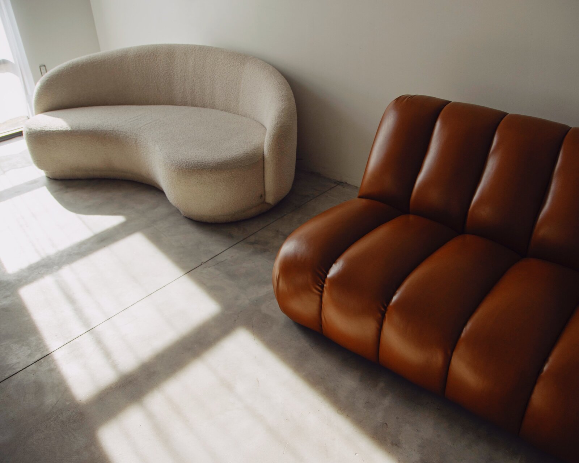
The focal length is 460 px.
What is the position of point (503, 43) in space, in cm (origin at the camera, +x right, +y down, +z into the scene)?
(95, -84, 206)

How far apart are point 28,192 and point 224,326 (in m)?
1.81

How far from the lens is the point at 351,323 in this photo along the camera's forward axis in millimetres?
1588

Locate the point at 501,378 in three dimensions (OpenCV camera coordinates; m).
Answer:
(0.60, 0.42, 1.31)

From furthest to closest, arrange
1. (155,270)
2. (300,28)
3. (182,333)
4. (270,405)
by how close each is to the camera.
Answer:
(300,28)
(155,270)
(182,333)
(270,405)

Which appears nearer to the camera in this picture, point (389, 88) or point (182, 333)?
point (182, 333)

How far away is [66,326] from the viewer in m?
1.91

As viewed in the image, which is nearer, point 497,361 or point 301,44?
point 497,361

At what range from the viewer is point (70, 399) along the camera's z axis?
1.60m

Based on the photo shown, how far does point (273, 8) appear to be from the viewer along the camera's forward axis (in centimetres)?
280

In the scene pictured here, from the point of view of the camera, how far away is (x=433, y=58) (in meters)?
2.29

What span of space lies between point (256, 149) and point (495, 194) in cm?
124

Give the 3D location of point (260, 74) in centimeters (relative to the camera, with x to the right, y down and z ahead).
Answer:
(-18, -96, 284)

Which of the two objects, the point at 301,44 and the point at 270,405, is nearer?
the point at 270,405

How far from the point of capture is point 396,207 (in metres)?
1.99

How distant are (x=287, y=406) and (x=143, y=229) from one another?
1.37m

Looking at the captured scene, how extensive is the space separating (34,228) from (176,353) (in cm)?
132

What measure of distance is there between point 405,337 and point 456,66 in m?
1.44

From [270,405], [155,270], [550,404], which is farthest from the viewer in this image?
[155,270]

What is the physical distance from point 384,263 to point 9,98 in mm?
3691

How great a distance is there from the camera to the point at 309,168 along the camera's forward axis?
3.12 meters

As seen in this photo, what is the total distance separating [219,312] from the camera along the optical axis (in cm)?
196

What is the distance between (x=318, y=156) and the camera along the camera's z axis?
3027mm
